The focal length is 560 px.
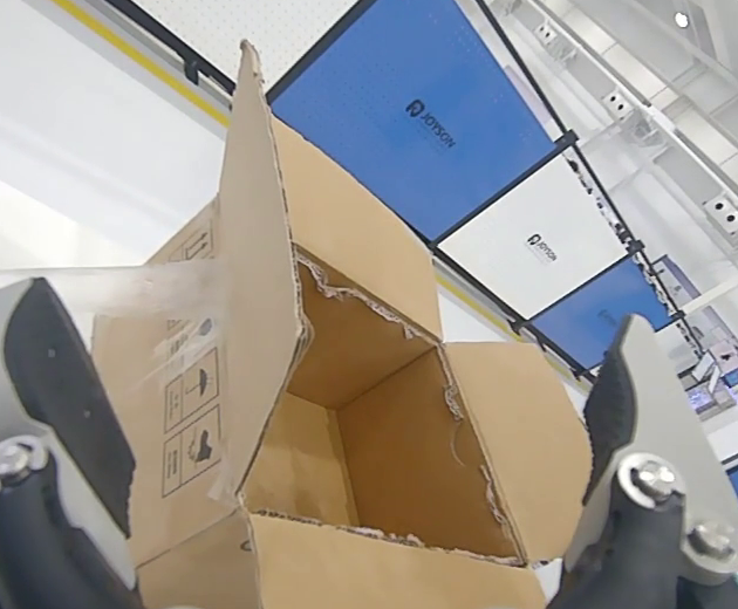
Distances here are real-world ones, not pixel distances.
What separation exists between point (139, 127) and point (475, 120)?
1715mm

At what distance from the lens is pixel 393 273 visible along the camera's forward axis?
0.56 metres

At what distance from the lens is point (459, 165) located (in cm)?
309.4

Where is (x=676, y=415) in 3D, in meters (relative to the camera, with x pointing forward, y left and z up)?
(0.098, -0.053, -0.019)

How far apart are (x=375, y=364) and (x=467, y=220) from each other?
9.735 ft

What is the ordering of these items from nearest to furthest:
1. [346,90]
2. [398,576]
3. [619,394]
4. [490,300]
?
[619,394] < [398,576] < [346,90] < [490,300]

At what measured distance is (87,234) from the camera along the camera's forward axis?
0.50 meters

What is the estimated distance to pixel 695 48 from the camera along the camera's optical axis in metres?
6.59

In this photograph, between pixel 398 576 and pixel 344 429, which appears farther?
pixel 344 429

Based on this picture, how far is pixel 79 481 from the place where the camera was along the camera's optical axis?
0.08 metres

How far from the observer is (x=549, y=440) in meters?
0.54

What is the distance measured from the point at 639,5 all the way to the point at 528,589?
8.13 meters

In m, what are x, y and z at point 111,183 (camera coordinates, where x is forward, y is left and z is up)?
(1.578, 0.746, 0.353)

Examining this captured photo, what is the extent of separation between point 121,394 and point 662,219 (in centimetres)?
718.2

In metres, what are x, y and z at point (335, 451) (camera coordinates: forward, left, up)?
(0.602, 0.035, -0.157)

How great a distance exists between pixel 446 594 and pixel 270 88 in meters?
2.51

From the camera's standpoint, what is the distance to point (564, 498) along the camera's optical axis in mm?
507

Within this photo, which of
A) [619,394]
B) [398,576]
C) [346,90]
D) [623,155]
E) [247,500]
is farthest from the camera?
[623,155]

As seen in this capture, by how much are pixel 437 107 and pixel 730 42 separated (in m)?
5.58

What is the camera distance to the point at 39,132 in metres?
1.45

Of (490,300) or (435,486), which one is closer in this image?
(435,486)

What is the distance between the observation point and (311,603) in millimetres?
256

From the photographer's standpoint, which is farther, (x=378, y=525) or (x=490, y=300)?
(x=490, y=300)
